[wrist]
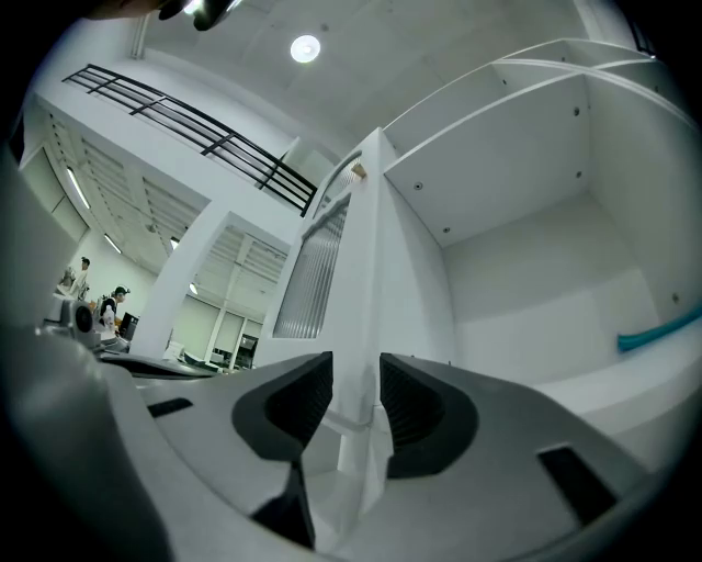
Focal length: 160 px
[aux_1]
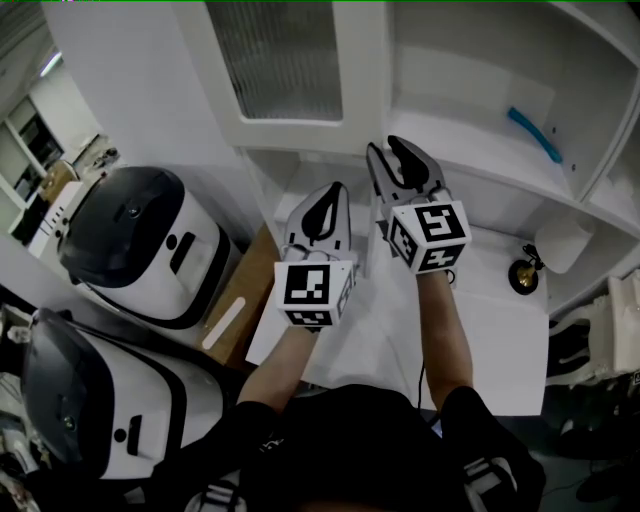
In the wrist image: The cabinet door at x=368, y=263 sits 0.15 metres from the camera.
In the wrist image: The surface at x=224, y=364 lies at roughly 4.77 metres from the camera.
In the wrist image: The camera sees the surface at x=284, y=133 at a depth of 2.83 metres.
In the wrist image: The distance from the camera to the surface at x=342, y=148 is 3.32 metres.
